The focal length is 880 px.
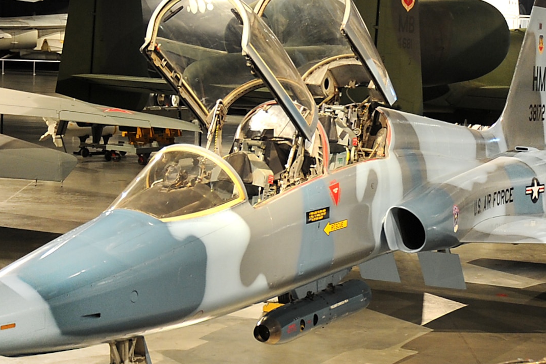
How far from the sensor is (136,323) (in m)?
4.52

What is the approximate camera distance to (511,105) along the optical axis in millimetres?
8349

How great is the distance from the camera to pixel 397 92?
35.6 ft

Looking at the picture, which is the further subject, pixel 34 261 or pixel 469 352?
pixel 469 352

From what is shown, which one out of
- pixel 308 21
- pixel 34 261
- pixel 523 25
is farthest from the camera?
pixel 523 25

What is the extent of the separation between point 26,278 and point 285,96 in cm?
198

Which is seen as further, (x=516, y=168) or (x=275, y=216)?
(x=516, y=168)

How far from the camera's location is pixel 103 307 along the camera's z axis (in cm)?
434

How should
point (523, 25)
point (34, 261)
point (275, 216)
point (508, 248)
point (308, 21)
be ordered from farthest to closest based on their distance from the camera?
point (523, 25) → point (508, 248) → point (308, 21) → point (275, 216) → point (34, 261)

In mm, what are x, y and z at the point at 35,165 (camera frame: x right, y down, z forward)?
(-2615, -184, 9875)

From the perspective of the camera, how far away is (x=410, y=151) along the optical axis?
679 centimetres

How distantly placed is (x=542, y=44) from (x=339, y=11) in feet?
10.8

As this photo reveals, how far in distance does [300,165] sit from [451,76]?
7.86 metres

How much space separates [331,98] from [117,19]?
5735 millimetres

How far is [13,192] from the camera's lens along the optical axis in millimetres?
13523

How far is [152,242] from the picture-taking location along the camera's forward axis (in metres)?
4.63

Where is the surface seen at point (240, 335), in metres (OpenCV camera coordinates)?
(-0.27, 1.26, 7.17)

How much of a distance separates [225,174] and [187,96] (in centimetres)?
98

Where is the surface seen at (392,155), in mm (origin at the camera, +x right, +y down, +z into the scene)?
(905, -197, 6589)

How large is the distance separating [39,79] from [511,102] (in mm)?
26702

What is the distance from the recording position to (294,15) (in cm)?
654

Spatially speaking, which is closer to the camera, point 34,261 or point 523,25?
point 34,261

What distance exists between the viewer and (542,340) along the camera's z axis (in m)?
7.18
